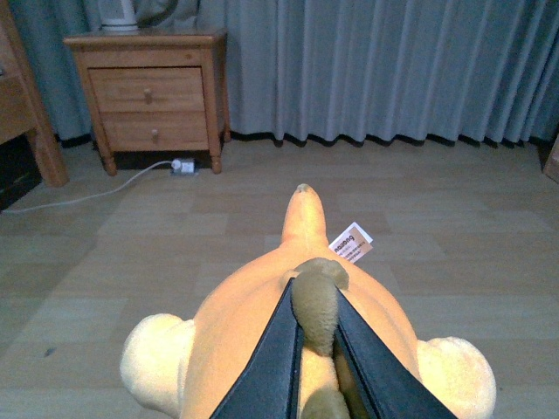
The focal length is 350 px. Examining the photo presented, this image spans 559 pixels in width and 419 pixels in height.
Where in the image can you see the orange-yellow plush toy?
(254,324)

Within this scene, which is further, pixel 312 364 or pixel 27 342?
pixel 27 342

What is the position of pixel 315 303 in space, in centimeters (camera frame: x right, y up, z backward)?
(0.8, -2.1, -7.9)

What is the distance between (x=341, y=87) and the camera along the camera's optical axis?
4.920 feet

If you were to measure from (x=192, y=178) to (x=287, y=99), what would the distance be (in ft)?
1.794

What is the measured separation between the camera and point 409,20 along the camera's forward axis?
4.466 feet

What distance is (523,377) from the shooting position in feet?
2.187

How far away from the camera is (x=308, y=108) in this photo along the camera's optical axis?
154.7cm

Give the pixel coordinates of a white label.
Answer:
[351, 243]

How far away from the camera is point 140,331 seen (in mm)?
163

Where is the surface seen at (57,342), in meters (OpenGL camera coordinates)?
(-0.475, -0.278, -0.735)

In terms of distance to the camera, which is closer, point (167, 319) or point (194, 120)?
point (167, 319)

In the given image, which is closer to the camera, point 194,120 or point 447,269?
point 447,269

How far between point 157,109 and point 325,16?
0.740m

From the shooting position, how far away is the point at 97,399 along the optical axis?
0.628m

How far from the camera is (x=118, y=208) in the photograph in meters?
1.182

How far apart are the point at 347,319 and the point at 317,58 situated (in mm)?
1513

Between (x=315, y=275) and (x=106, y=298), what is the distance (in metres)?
0.892

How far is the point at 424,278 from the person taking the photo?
0.902 meters
